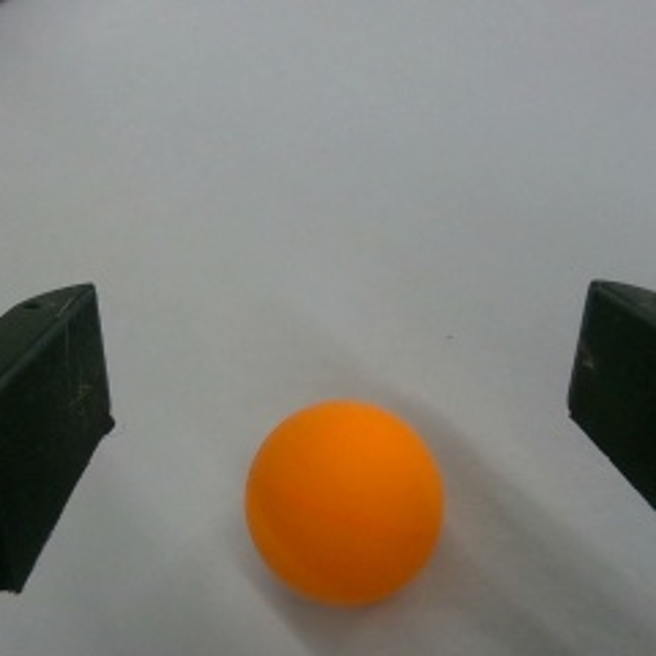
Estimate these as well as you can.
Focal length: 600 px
### Tell me the width of the orange ball in the real world.
[a] 0.07 metres
[b] 0.04 metres
[c] 0.12 metres
[b] 0.04 metres

### The orange ball — depth?
[a] 0.11 metres
[b] 0.04 metres
[c] 0.17 metres
[d] 0.07 metres
[a] 0.11 metres

